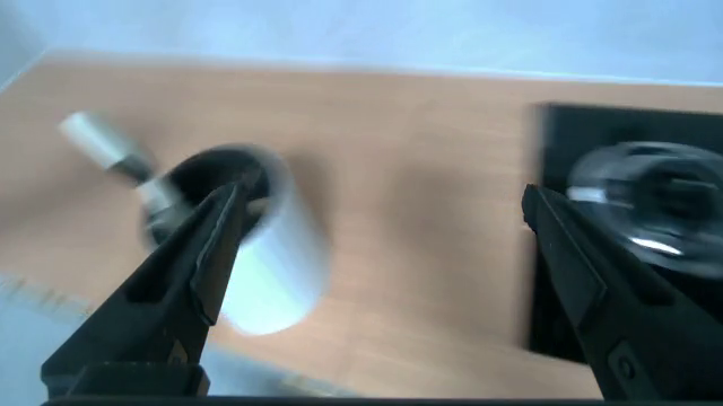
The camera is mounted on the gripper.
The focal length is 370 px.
Tell me the distance from the viewpoint to the holder located at (266, 265).
[A] 9 cm
[B] 19 cm
[C] 40 cm
=> [C] 40 cm
Estimate, in the real 3D scene, the distance from the point at (72, 91) to the holder located at (266, 265).
[A] 204 cm
[B] 95 cm
=> [B] 95 cm
Depth-wise, which is further back, the point at (76, 95) or the point at (540, 355)?
[A] the point at (540, 355)
[B] the point at (76, 95)
=> [B] the point at (76, 95)
How far would I have to move to get from the point at (76, 175) to the point at (76, 95) in a straight line?
[A] 47 cm
[B] 32 cm
=> [B] 32 cm
How far is the point at (540, 355) away from the point at (40, 296)?
[A] 152 cm
[B] 77 cm
=> [B] 77 cm
Estimate the distance between the camera and the point at (40, 296).
[A] 30 cm
[B] 124 cm
[C] 15 cm
[D] 61 cm
=> [D] 61 cm
Give me the range from the camera to the point at (123, 20).
[A] 211 cm
[B] 332 cm
[C] 133 cm
[D] 84 cm
=> [D] 84 cm
Between the point at (288, 368) and the point at (76, 175), what's closest to the camera?
[A] the point at (288, 368)
[B] the point at (76, 175)
=> [A] the point at (288, 368)
